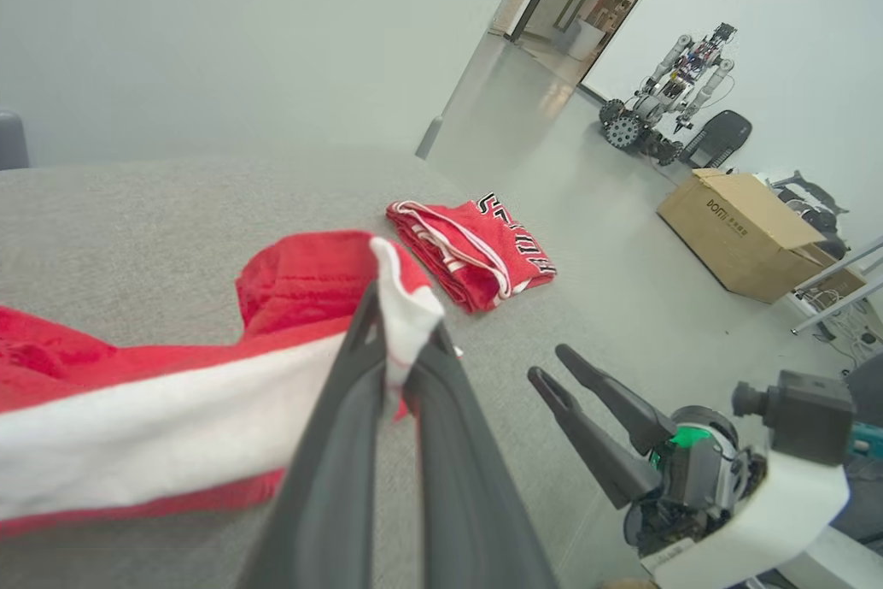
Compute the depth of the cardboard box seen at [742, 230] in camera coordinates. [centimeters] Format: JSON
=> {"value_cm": 179.9}
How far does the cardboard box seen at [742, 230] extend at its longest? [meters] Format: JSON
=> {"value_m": 0.684}
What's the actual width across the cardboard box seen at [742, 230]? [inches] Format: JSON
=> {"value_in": 18.7}
